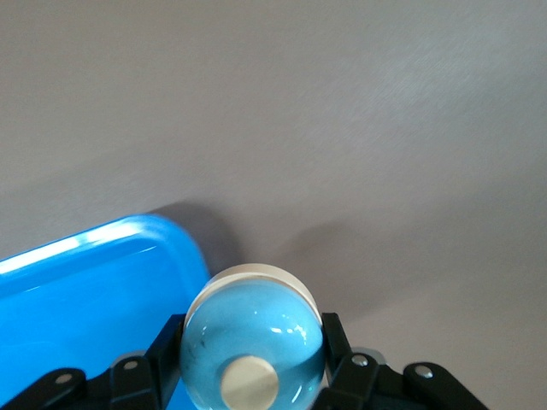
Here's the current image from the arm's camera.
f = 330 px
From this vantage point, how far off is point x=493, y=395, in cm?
From the lens, point x=493, y=395 is about 22.0 cm away.

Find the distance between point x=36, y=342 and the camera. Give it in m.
Point x=36, y=342 sits 0.228 m from the camera.

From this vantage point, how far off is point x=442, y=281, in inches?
From the lens, point x=442, y=281 is about 8.4 in away.

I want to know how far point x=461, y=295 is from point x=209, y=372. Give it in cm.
A string stretched from point x=461, y=295 to point x=209, y=372 would measure 17.4 cm.

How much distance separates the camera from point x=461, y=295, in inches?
Seen from the camera, point x=461, y=295 lies at a depth of 8.4 in.

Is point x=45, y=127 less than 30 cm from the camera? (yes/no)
Yes

